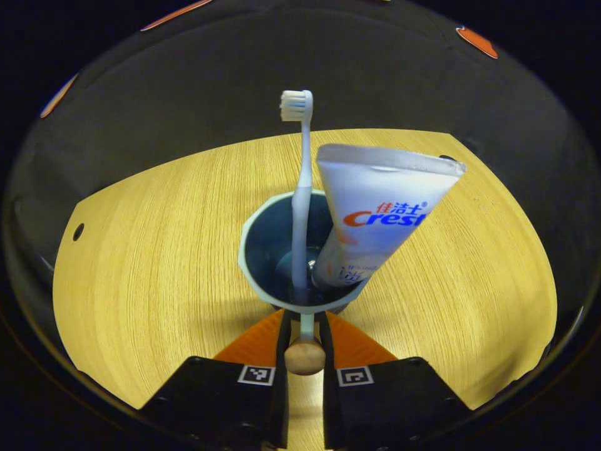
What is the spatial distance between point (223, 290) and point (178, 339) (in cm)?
10.1

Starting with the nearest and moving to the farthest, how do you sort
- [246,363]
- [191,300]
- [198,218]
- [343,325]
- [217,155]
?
[246,363]
[343,325]
[191,300]
[198,218]
[217,155]

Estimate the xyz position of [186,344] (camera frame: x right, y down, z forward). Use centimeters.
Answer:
(-13.8, 16.0, 17.0)

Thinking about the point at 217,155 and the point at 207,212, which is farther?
the point at 217,155

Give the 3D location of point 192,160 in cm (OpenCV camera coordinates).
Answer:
(-23.1, -15.9, 36.3)

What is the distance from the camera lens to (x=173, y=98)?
229mm

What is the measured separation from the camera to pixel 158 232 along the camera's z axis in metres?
0.262

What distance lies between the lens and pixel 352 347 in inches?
3.23

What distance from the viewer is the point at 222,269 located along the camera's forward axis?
0.227 meters

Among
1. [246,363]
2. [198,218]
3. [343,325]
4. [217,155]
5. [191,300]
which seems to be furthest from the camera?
[217,155]

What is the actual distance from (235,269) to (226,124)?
0.312 m

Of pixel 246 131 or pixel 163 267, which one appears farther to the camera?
pixel 246 131

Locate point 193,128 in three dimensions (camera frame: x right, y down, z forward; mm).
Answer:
(-214, -221, 313)

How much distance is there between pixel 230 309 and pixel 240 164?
27.6cm

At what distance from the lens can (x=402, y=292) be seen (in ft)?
0.665

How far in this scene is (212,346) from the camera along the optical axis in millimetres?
172

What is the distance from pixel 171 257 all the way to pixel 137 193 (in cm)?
23.2

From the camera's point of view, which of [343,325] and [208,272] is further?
[208,272]

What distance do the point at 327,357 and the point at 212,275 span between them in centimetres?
18.8

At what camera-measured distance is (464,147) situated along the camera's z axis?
394 millimetres

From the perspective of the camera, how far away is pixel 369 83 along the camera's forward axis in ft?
0.950

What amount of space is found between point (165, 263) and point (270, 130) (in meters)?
0.344

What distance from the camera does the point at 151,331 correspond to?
0.173m
